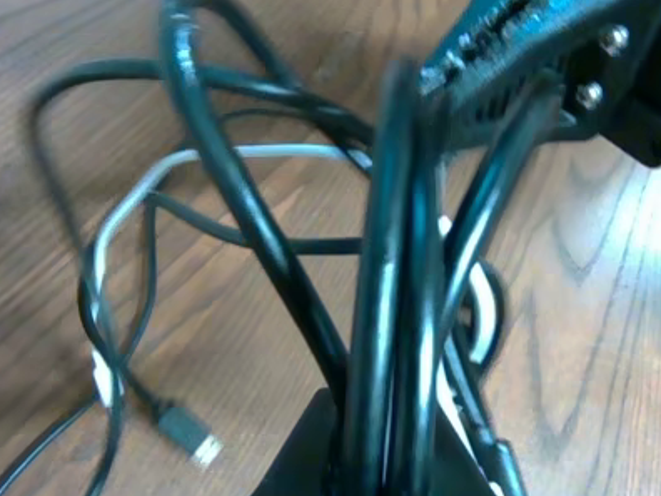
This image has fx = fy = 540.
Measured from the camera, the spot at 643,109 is 17 cm away.
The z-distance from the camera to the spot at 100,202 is 34 cm.
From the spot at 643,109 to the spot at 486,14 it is 7 cm.
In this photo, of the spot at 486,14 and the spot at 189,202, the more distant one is the spot at 189,202.
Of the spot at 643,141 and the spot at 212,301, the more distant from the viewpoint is the spot at 212,301.
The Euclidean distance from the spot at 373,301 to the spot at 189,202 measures 30 cm.
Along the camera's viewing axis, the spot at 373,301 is 7 cm out.
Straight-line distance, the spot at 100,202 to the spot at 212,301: 9 cm.
